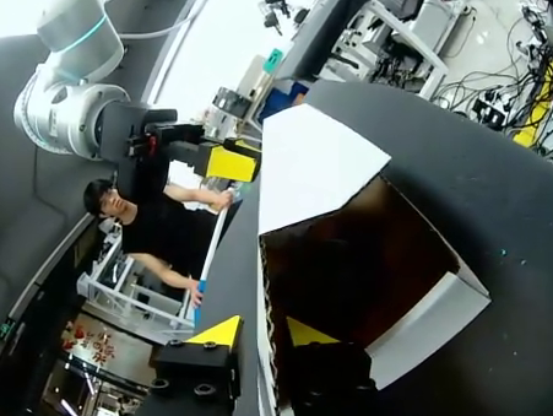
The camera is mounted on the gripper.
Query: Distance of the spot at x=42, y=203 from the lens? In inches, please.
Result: 102in
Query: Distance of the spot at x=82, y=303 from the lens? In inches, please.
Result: 102in
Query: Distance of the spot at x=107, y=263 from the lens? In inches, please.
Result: 106in
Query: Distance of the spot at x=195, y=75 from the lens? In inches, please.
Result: 162in
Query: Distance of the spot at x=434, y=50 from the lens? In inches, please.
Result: 45in
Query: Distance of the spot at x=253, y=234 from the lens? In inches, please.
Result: 19in
